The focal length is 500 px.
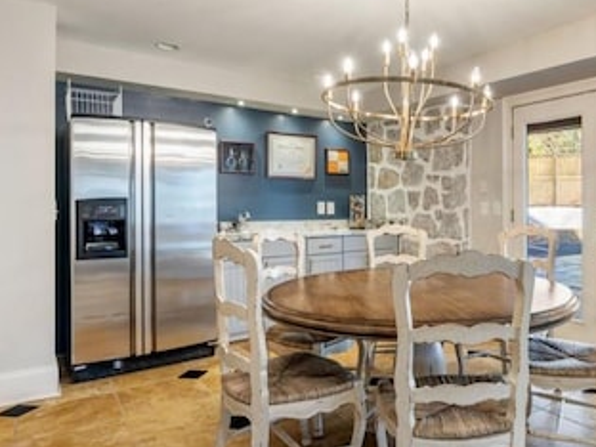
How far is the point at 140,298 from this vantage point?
3.80 metres

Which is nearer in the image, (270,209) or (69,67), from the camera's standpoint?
(69,67)

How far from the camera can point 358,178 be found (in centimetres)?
519

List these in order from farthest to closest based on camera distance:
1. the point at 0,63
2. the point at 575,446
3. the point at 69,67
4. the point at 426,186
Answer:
the point at 426,186 → the point at 69,67 → the point at 0,63 → the point at 575,446

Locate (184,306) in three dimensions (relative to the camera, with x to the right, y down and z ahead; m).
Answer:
(-0.77, 0.60, 3.94)

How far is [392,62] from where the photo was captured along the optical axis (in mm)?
3966

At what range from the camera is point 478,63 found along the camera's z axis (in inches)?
146

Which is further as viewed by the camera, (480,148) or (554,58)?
(480,148)

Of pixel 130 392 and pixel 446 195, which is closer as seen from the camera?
pixel 130 392

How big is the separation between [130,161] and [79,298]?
962 mm

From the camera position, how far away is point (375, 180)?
5.14 meters

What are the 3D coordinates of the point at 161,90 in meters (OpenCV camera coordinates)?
(-1.01, -1.06, 4.28)

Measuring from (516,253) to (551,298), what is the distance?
1928 mm

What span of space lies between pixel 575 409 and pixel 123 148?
3.31 meters

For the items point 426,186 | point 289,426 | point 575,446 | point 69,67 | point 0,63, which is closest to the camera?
point 575,446

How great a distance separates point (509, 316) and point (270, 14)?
2.39 m

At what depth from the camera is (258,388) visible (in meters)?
1.82

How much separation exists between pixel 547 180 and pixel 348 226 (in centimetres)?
207

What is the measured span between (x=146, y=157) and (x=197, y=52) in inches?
35.3

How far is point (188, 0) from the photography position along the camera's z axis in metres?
3.06

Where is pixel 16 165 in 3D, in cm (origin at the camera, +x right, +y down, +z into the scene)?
(-153, -34, 327)

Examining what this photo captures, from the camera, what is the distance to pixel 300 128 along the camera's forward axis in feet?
16.3

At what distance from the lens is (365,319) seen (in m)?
1.72
